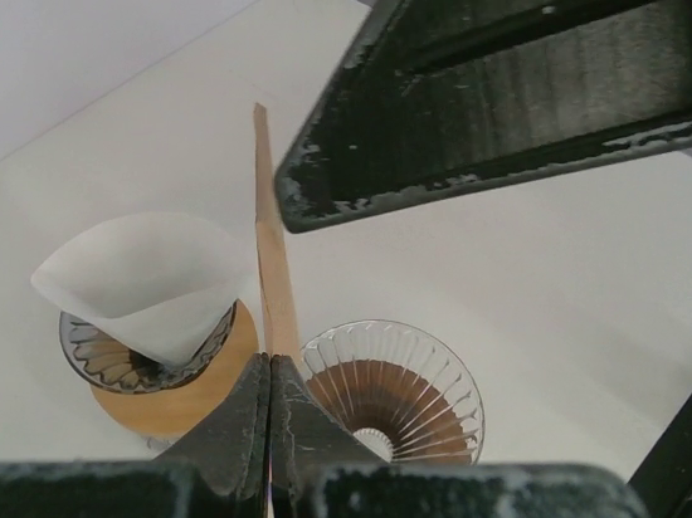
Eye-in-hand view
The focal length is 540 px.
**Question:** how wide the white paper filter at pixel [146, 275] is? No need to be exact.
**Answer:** Approximately 10 centimeters.

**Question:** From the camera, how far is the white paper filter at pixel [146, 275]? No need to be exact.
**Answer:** That's 35 centimeters.

